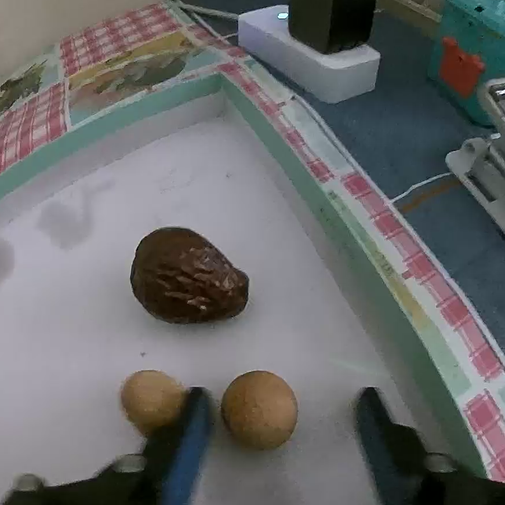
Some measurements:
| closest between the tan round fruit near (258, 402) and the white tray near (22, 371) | tan round fruit |
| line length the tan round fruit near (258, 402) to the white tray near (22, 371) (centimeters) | 11.4 |
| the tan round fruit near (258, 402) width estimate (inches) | 1.0 |
